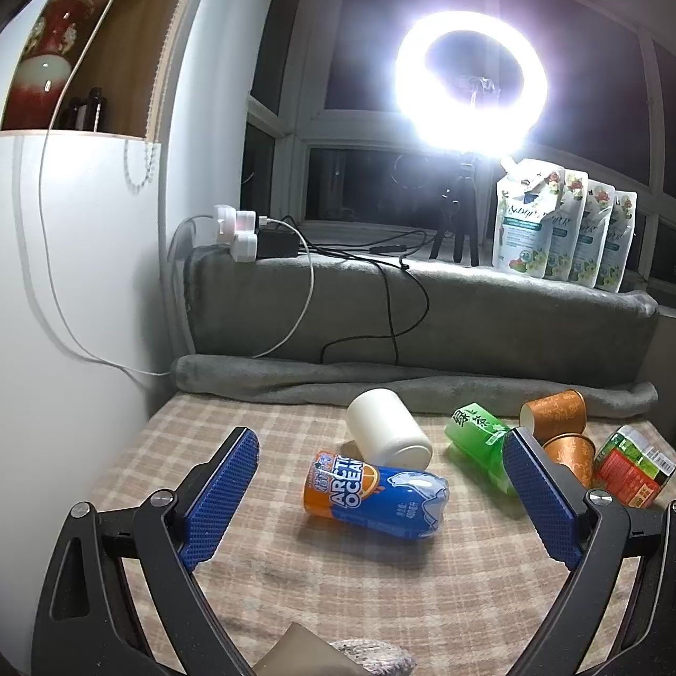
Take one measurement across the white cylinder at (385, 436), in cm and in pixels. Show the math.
True span ≈ 6.8 cm
Edge pixels: (361, 454), (412, 417)
Apparent span = √((412 - 361)² + (454 - 417)²) = 63 px
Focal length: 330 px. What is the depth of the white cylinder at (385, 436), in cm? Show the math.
Distance from the camera = focal length · true span / apparent span = 330 · 6.8 / 63 = 35.6 cm
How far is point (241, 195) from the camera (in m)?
0.85
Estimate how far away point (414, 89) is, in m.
0.40
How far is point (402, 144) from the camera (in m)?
1.02
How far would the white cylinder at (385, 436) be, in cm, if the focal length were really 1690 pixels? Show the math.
Distance from the camera = focal length · true span / apparent span = 1690 · 6.8 / 63 = 182.4 cm
